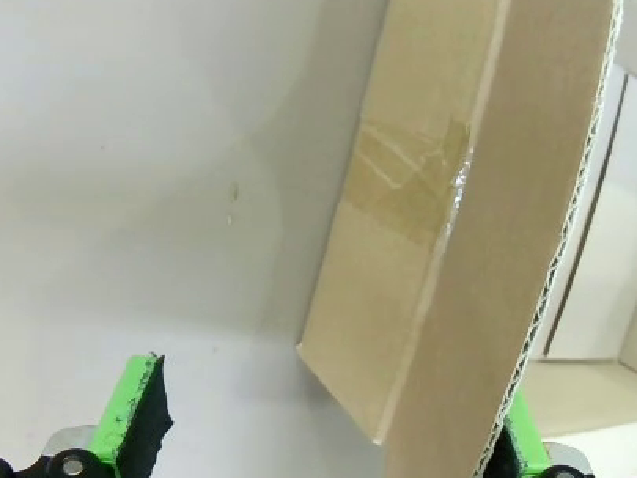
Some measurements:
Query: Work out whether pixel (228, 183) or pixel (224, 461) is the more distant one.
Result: Pixel (224, 461)
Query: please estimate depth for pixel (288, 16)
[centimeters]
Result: 28.6 cm
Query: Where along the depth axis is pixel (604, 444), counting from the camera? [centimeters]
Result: 34.6 cm
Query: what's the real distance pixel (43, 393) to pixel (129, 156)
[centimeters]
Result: 14.1 cm
